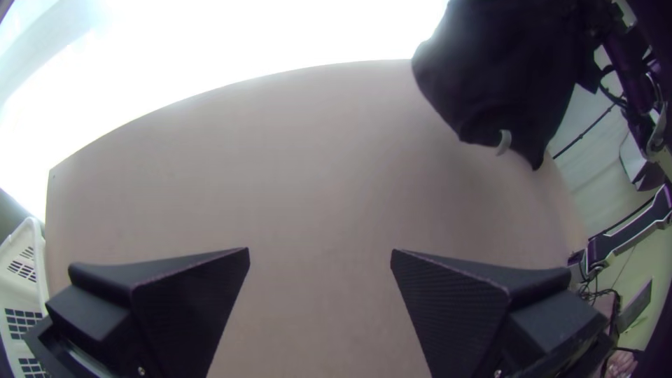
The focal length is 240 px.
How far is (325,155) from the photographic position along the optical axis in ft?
1.069

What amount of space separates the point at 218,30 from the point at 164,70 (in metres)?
0.130

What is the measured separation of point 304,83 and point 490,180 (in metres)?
0.385

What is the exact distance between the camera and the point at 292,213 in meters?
0.284

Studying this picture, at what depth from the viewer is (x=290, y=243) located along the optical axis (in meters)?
0.267

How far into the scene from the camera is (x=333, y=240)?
278 millimetres

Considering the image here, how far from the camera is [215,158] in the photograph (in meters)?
0.294

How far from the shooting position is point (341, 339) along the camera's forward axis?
0.755ft

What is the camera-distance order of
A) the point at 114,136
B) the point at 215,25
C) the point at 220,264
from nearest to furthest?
1. the point at 220,264
2. the point at 114,136
3. the point at 215,25

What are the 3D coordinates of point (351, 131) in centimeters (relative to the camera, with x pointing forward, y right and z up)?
(35.3, 4.9, 9.4)

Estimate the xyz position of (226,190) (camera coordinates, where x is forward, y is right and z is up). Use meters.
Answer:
(0.280, -0.113, 0.004)

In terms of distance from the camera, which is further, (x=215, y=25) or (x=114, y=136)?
(x=215, y=25)

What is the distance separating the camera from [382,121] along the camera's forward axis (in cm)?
37.6

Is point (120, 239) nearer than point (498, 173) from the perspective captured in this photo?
Yes

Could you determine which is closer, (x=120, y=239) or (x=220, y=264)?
(x=220, y=264)

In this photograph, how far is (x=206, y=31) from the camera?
342mm

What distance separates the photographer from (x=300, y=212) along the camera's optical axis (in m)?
0.285

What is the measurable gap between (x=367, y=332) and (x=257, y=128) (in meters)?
0.300

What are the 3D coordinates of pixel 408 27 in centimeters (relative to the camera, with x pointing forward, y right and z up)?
(52.1, 24.8, 46.1)

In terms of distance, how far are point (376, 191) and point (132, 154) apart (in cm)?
35.5

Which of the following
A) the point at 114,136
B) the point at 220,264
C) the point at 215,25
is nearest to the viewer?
the point at 220,264

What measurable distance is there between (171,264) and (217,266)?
1.9 cm

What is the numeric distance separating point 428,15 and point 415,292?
2.438 ft
